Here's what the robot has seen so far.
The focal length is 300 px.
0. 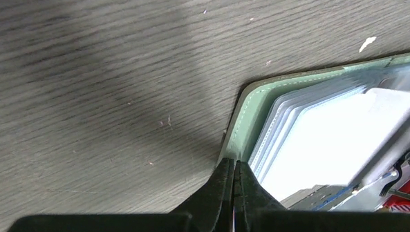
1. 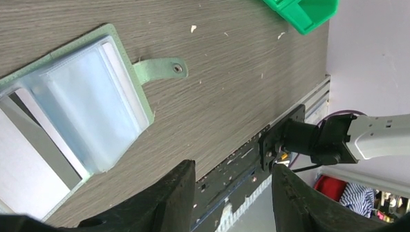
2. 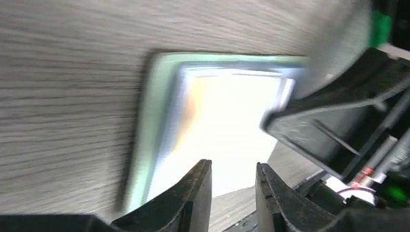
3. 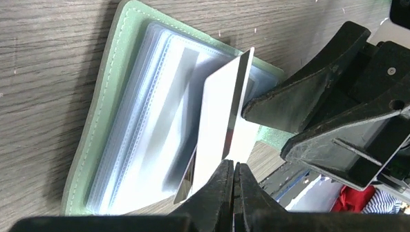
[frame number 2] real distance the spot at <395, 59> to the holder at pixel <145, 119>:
19.0 centimeters.
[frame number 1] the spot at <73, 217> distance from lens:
26.3 centimeters.
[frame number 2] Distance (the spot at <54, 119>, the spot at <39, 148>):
1.3 centimeters.
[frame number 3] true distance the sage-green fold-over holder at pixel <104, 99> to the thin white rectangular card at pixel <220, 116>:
6.8 centimeters.
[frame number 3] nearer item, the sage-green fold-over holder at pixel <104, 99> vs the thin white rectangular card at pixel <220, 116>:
The sage-green fold-over holder.
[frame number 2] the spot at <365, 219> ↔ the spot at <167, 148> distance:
14.3 centimeters.
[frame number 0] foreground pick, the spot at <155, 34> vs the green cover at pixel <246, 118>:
The spot at <155, 34>.
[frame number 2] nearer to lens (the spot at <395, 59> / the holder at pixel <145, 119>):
The holder at pixel <145, 119>.
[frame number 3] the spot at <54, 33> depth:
11.0 centimeters.
